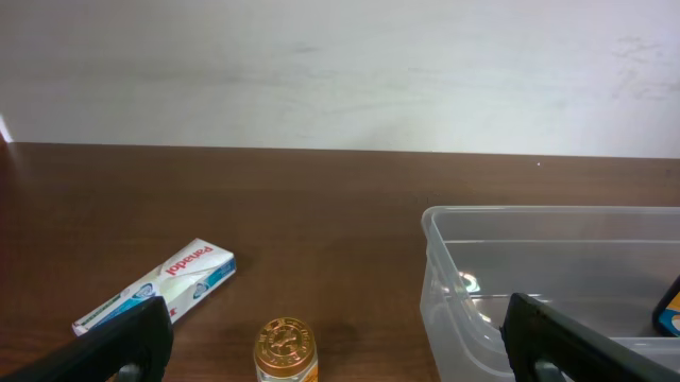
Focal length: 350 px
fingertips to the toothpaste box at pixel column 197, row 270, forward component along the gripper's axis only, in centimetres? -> 17.7 cm
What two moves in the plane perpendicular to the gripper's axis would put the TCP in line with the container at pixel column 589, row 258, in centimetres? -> 22.7 cm right, 12.1 cm down
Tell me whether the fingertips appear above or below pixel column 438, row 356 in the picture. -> above
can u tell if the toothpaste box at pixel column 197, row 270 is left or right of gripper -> left
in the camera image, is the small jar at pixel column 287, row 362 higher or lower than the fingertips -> lower
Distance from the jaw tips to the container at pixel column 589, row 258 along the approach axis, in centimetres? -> 18.5 cm
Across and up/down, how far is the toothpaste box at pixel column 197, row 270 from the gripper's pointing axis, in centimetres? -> 13.1 cm left, 12.9 cm down
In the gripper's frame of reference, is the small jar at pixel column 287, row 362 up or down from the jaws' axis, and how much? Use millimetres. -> 118 mm down
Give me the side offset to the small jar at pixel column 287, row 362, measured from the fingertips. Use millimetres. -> 33 mm left
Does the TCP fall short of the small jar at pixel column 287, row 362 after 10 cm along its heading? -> no
